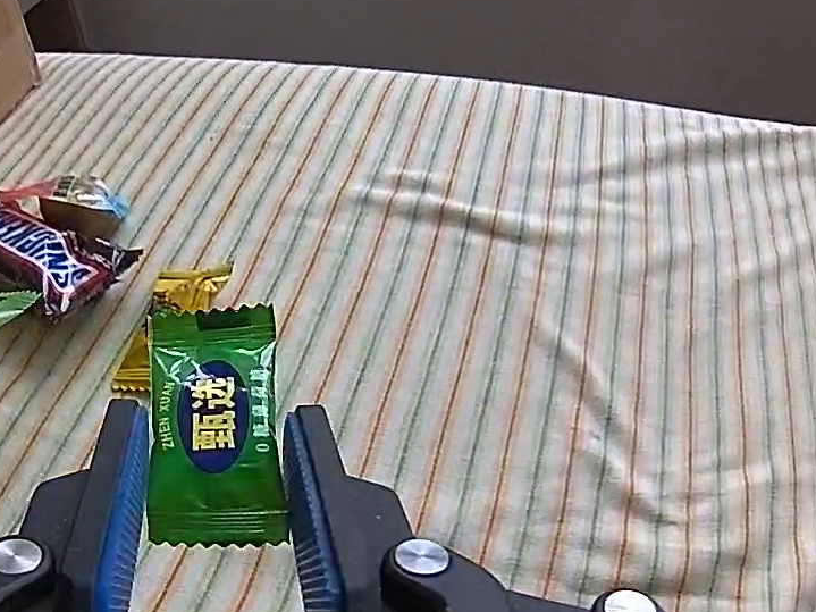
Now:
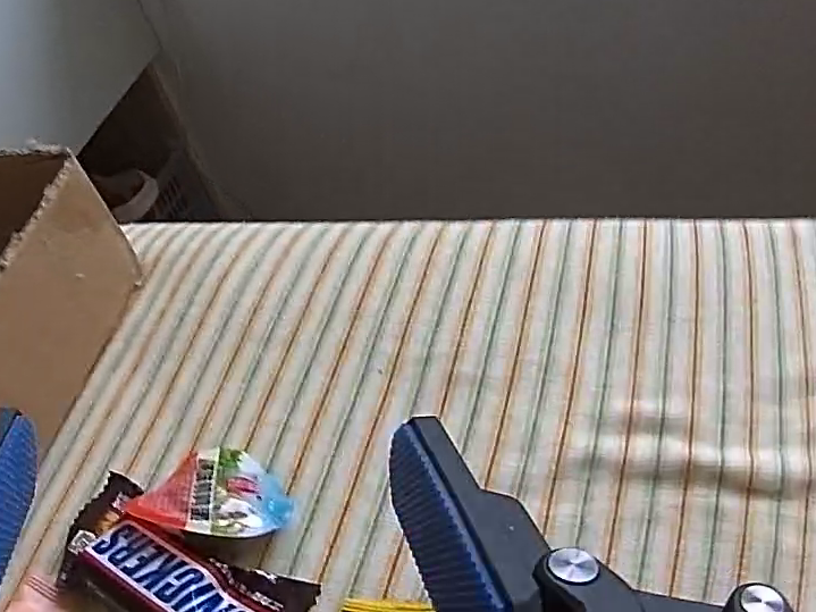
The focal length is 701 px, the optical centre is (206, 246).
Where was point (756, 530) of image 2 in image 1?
[497, 261]
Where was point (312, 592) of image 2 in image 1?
[138, 255]
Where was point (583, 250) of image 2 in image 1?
[384, 83]
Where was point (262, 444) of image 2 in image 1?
[114, 178]
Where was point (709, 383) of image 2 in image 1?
[468, 166]
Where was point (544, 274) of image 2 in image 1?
[349, 92]
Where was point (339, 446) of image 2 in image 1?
[173, 179]
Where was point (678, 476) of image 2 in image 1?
[433, 216]
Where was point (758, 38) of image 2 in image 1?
[619, 29]
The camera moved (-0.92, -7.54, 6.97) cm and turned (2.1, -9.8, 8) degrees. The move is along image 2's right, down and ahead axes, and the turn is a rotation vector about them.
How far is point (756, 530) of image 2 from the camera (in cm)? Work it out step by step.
Match in image 1: (497, 261)
Lens distortion: too large to triangulate
Estimated depth ≈ 12.4 cm
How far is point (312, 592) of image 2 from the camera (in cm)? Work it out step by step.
Match in image 1: (138, 255)
Lens distortion: too large to triangulate
Estimated depth ≈ 16.2 cm
